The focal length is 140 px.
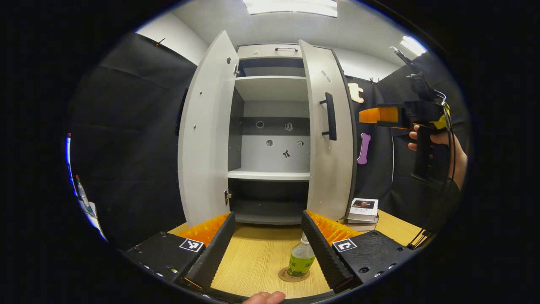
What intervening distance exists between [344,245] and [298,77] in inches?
24.41

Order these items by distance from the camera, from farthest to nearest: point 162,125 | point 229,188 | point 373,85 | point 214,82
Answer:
point 373,85, point 162,125, point 229,188, point 214,82

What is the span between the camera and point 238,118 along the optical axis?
65.6cm

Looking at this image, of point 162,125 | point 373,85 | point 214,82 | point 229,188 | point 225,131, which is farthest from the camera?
point 373,85

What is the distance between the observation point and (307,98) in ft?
2.261

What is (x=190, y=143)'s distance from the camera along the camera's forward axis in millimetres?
230

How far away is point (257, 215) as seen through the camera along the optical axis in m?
0.530

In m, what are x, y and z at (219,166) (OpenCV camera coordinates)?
(-0.165, 0.042, 0.398)

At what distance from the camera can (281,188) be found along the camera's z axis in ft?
2.460

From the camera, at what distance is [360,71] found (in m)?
0.909

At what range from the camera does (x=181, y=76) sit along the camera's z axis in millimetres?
804

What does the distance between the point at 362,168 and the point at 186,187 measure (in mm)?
1131

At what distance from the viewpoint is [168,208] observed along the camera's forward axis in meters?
0.752

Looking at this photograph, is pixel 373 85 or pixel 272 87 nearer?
pixel 272 87

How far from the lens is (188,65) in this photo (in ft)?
2.712

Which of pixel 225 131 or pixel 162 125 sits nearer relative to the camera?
pixel 225 131

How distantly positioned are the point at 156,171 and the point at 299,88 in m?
1.078

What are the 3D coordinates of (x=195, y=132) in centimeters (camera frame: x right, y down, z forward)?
(-15.9, -5.1, 24.5)

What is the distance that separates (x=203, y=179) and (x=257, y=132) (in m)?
0.517

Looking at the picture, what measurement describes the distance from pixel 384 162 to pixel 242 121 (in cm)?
119.1

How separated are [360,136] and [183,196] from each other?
1122 mm

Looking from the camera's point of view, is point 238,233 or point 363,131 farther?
point 363,131

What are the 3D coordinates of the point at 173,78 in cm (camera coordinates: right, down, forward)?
(-81.7, -70.5, 71.2)
